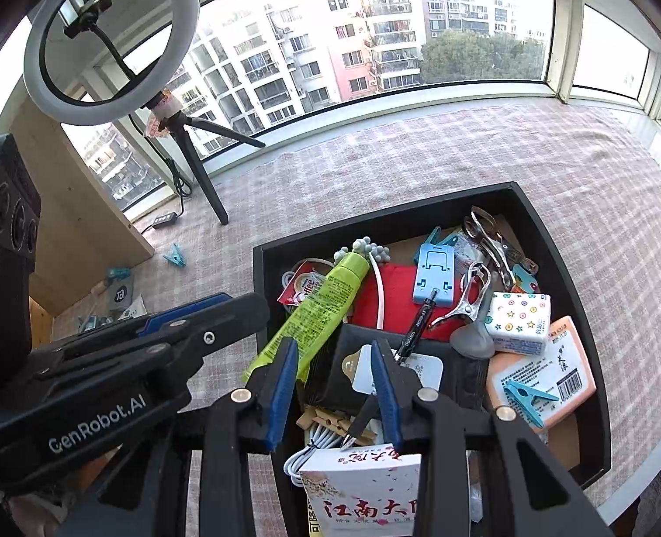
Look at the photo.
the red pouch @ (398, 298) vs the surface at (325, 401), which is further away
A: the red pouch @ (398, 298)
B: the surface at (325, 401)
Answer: A
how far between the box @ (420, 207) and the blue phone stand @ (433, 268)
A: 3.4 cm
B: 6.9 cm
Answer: B
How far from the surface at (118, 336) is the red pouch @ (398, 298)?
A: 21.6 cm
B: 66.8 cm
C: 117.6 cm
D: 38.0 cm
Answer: A
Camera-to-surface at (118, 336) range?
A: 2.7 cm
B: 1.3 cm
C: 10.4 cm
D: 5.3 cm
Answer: C
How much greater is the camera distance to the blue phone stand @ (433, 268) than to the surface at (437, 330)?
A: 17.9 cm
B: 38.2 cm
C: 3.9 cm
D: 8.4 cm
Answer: C
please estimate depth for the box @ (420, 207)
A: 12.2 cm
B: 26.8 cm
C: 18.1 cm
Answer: B
